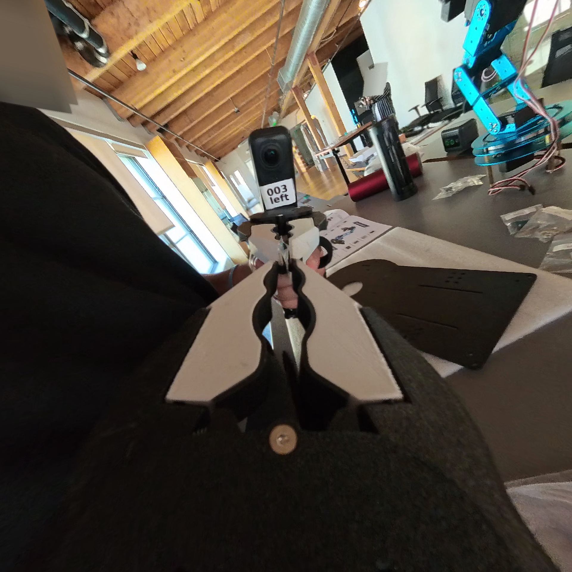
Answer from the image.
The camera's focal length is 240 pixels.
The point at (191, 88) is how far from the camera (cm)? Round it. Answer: 472 centimetres
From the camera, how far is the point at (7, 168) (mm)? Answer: 179 millimetres
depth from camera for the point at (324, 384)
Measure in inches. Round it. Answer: 3 inches
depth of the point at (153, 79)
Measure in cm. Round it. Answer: 372 centimetres
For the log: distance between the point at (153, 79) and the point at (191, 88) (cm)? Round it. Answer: 123 centimetres
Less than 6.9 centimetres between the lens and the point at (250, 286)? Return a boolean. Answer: false
